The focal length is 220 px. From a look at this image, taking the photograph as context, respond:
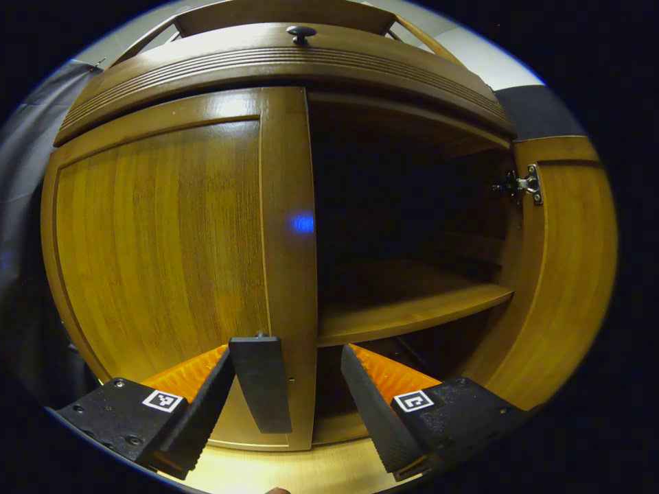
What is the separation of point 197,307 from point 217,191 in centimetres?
8.8

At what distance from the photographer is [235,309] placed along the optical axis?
13.0 cm

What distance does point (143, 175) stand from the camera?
9.8 cm

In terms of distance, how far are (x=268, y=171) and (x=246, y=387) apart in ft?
0.520

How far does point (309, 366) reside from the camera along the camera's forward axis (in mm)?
138

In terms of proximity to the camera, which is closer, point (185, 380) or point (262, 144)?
point (185, 380)

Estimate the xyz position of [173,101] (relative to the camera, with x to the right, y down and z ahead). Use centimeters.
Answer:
(-10.0, -11.8, 9.0)

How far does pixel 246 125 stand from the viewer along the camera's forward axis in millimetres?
109

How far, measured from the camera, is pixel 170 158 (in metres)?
0.101

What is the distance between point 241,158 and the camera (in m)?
0.114

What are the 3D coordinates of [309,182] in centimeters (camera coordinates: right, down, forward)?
(-1.1, -4.2, 12.1)

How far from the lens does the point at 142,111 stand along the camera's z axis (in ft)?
0.273

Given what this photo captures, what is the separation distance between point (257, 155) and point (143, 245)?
0.334ft

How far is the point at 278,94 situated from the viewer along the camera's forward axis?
0.352ft

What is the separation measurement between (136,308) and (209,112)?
0.555 feet

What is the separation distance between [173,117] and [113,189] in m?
0.073

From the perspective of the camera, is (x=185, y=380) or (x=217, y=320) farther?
(x=217, y=320)

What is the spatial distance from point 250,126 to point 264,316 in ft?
0.462

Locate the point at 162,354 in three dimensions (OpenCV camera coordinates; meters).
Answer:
(-0.132, 0.103, 0.121)

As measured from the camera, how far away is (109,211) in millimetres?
94
